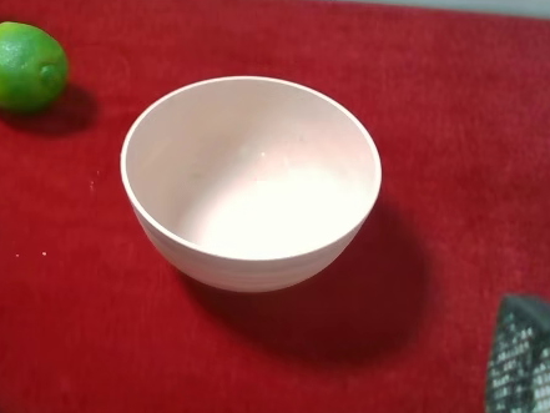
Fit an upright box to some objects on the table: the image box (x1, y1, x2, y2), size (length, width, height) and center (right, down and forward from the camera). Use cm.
light pink bowl: [121, 76, 382, 292]; [14.4, 14.2, 7.2]; [-1.8, -0.4, 46.0] cm

